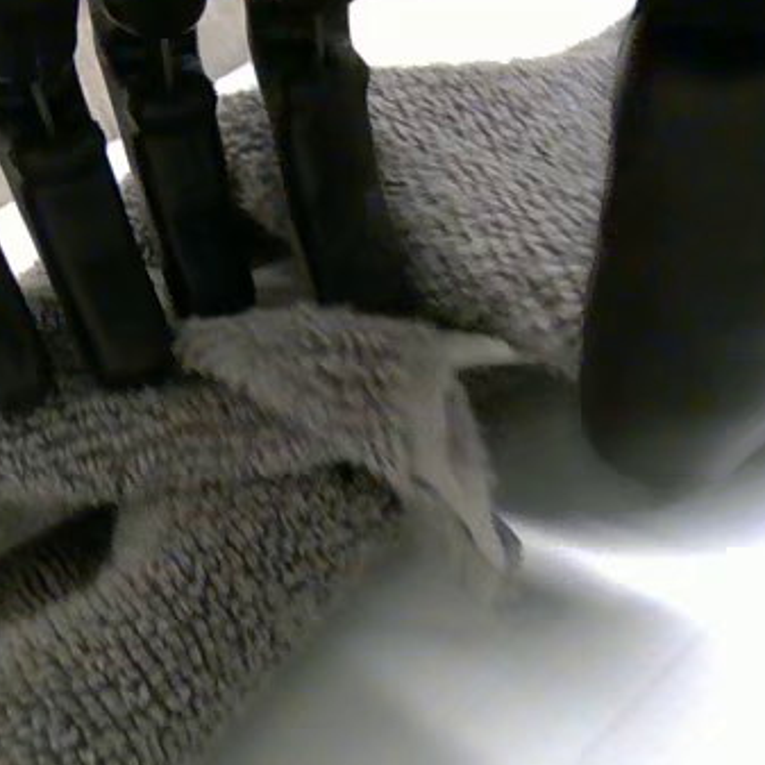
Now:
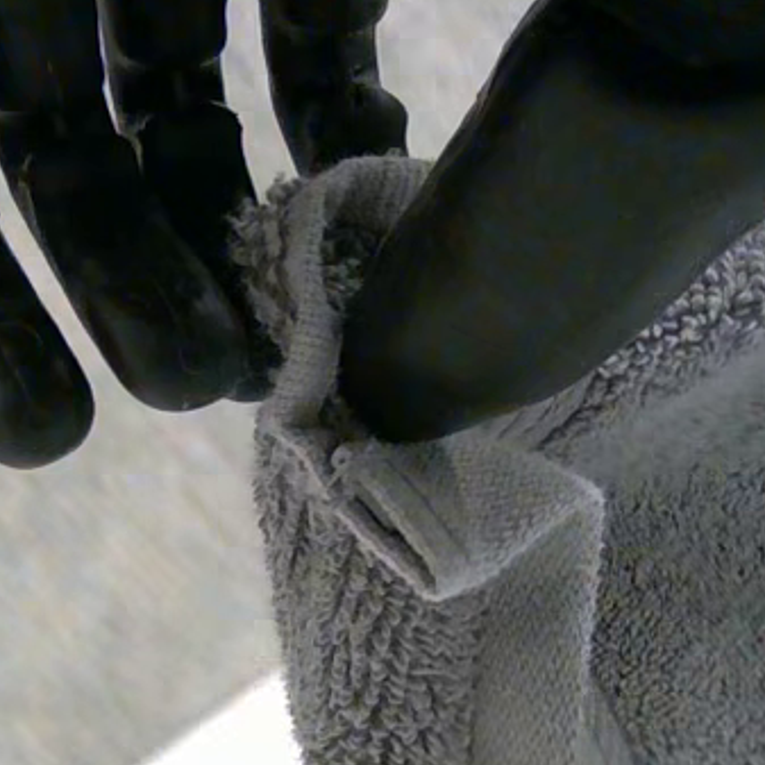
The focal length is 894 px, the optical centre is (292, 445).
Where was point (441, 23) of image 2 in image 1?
out of view
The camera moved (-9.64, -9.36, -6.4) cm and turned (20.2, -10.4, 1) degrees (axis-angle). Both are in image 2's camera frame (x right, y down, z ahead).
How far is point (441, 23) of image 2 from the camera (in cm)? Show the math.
In image 1: out of view, so can't triangulate
Estimated depth ≈ 74.7 cm
